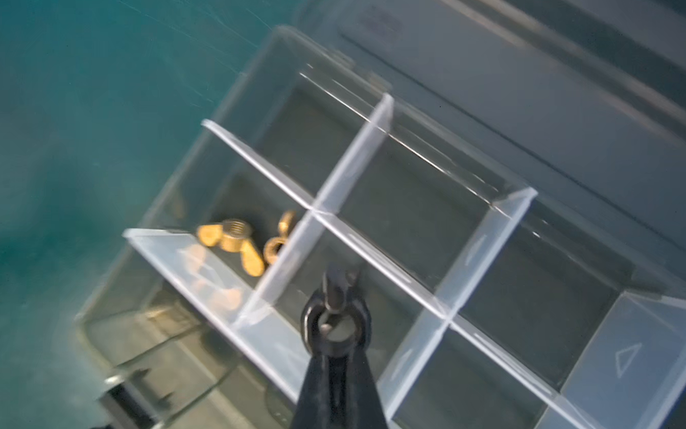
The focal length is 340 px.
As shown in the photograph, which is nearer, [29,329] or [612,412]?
[612,412]

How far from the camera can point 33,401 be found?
0.752 feet

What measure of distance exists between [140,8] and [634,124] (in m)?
0.336

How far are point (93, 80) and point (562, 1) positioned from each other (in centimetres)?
32.5

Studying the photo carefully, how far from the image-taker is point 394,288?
20.5 centimetres

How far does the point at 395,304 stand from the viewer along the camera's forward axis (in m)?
0.205

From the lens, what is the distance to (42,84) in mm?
252

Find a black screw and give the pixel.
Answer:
(335, 322)

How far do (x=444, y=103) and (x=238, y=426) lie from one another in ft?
0.712

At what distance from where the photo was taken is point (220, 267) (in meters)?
0.207

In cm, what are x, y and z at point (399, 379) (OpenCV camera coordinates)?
(2.4, 6.6, 15.5)

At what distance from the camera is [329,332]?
10.1cm

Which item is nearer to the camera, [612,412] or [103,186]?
[612,412]

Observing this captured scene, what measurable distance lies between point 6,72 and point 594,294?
442mm

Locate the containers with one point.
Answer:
(489, 232)

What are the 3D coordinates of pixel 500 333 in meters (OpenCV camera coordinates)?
(0.085, 0.059, 0.199)

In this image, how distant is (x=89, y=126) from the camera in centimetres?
24.3

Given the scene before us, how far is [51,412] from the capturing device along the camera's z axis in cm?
22.7

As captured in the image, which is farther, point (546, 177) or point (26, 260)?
point (26, 260)
